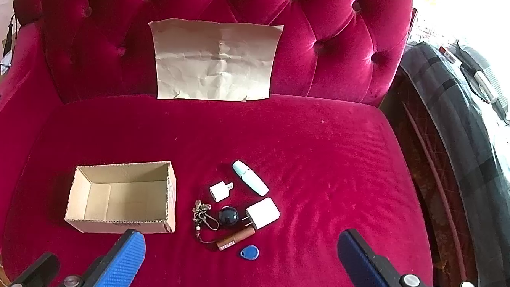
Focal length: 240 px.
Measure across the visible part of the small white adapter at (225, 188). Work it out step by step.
Physical size ≈ 4.7 cm
Opposite edges: (212, 195), (233, 185)
Size in the image = √((233 − 212)² + (195 − 185)²) = 23 px
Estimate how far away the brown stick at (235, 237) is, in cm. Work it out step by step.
Physical size ≈ 7.4 cm
Opposite edges: (217, 247), (253, 228)
Size in the image = √((253 − 217)² + (247 − 228)²) = 41 px
Distance from the camera = focal length × physical size ÷ size in the image = 240 × 7.4 ÷ 41 = 43.3 cm
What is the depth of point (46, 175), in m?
0.441
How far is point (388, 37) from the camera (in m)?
0.507
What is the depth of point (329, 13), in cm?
48.3
